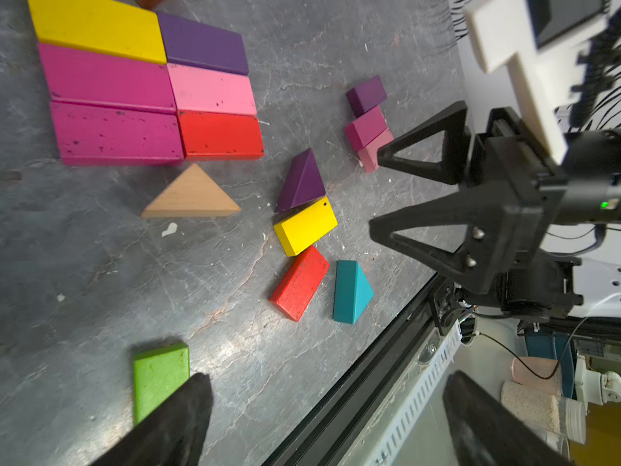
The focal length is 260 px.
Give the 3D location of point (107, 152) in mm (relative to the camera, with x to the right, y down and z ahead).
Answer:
(-116, -43, 158)

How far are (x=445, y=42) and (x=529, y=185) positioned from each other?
52.4 centimetres

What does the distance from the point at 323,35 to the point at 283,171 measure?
165 millimetres

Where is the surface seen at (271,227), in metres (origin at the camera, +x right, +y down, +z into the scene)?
(-0.034, -0.004, 0.235)

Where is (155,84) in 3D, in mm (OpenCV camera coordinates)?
(-99, -90, 176)

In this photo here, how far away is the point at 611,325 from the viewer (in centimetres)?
51.6

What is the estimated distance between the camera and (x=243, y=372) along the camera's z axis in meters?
0.209

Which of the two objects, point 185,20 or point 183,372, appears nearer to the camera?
point 183,372

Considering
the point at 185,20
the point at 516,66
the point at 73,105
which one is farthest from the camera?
the point at 185,20

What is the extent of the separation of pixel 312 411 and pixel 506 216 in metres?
0.230

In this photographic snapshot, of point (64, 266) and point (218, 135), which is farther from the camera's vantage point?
point (218, 135)

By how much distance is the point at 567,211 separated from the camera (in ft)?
0.493

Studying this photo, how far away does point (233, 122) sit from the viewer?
0.206 metres

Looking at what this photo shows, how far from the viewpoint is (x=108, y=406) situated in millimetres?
160

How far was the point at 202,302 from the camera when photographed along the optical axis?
0.195 m

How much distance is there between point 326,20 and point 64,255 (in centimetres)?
32.1

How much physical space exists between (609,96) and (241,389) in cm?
72.7

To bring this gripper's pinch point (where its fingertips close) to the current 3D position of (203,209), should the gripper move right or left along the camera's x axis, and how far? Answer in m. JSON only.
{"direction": "left", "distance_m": 0.074}

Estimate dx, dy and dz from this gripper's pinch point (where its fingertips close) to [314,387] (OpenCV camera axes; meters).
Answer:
(-0.001, 0.087, 0.153)

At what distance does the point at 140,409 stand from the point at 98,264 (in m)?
0.083

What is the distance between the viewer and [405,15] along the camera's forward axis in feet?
1.344

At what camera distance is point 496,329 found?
534mm

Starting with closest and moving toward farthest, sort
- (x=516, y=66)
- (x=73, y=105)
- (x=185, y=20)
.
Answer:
(x=516, y=66), (x=73, y=105), (x=185, y=20)

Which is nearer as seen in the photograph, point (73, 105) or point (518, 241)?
point (518, 241)

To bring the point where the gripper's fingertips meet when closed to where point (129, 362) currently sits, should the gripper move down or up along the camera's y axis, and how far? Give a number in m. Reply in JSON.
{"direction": "down", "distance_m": 0.024}

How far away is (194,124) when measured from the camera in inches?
7.39

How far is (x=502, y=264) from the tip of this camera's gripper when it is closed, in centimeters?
11.6
